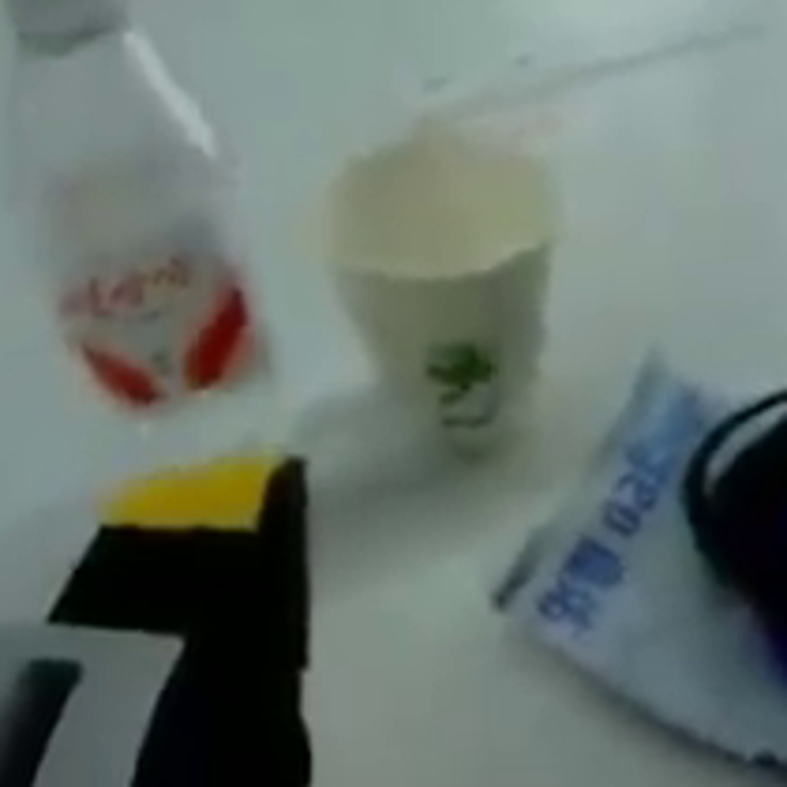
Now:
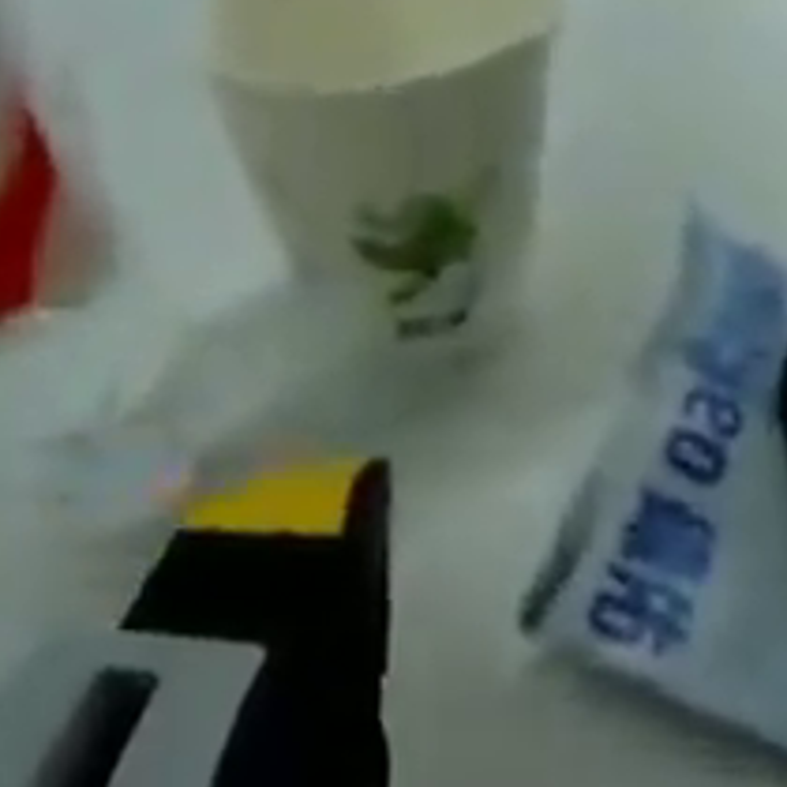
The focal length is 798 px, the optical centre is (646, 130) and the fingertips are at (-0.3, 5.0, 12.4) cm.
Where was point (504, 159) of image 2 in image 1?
[519, 321]
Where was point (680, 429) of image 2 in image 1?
[612, 500]
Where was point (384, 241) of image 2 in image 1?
[442, 366]
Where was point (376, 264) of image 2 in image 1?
[436, 379]
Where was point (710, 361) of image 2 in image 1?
[643, 459]
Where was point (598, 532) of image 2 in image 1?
[547, 558]
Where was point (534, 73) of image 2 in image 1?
[537, 268]
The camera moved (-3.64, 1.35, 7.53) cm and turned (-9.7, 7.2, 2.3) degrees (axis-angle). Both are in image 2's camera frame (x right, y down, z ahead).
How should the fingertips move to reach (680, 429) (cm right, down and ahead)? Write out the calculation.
In image 1: (612, 500)
Lens distortion: large, but it has little effect on this depth
Corrected for the turn = (612, 500) rotated by (9.7, -7.2, -2.3) degrees = (527, 353)
Parallax in x = 527 - 680 = -153 px
Pixels from centre = 527 - 646 = -119 px
Depth = (focal length * move right - pixels from centre * move ahead) / parallax = (798 * (-3.64) - (-119) * 7.53) / (-153) = (-2904.72 - (-896.07)) / (-153) = -2008.65 / (-153) = 13.1 cm
Right of the camera ≈ 0.6 cm
Down from the camera ≈ 5.2 cm
Offset = (right, down, depth) - fingertips = (0.6, 5.2, 13.1) - (-0.3, 5.0, 12.4) = (0.9, 0.2, 0.7) cm
Between the fingers? maybe
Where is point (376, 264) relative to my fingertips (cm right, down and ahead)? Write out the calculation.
In image 1: (436, 379)
Lens distortion: too large to triangulate
Depth ≈ 13.4 cm
Right of the camera ≈ -4.8 cm
Down from the camera ≈ 2.4 cm
Offset = (right, down, depth) - fingertips = (-4.8, 2.4, 13.4) - (-0.3, 5.0, 12.4) = (-4.5, -2.6, 1.0) cm
Between the fingers? no
